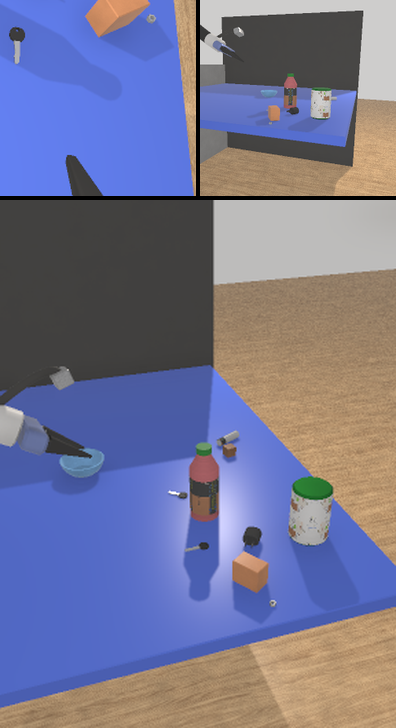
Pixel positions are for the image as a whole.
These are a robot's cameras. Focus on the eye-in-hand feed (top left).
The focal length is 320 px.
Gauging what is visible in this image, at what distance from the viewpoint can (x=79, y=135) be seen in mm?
363

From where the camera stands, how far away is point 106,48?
42.0 centimetres

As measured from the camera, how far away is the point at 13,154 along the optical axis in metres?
0.32

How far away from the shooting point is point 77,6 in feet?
1.38

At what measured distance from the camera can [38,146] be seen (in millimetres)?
335
